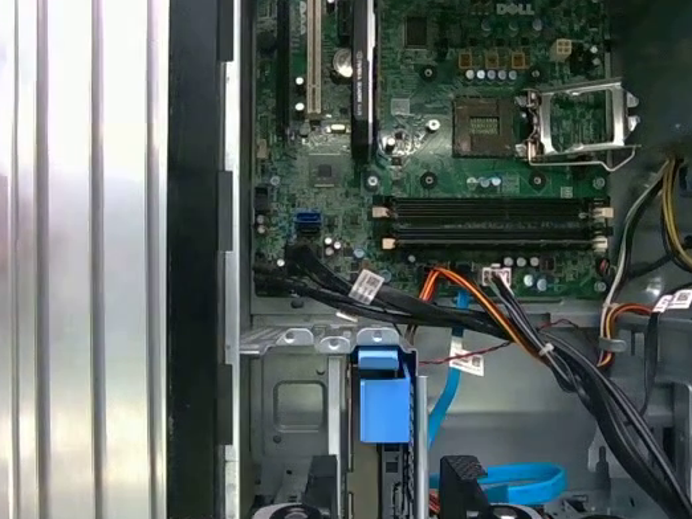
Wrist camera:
Length of the straight line joining the green motherboard at (427, 172) and point (473, 399), in millimetres? Use a full sentence. Answer: In the real scene, the green motherboard at (427, 172) and point (473, 399) are separated by 164 mm, point to point.
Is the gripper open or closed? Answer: The gripper looks open, with a gap between its two fingers.
What depth does the camera see the green motherboard at (427, 172) at, in millimetres? Use a full sentence. Answer: The image puts the green motherboard at (427, 172) at a depth of 364 mm.
Please verify whether the lens is less than 200 mm from point (383, 66). Answer: no
Depth reading at point (591, 211), in millimetres? Use a full sentence. Answer: From the look of it, point (591, 211) is 348 mm from the camera.
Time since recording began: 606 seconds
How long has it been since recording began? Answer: It has been 606 seconds since recording began.
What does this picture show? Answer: It shows the inside of an open computer case, with a green circuit board, bundles of cables and a blue plastic part, seen from above.
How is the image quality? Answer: Fairly clear but a little soft, with bright glare on the left
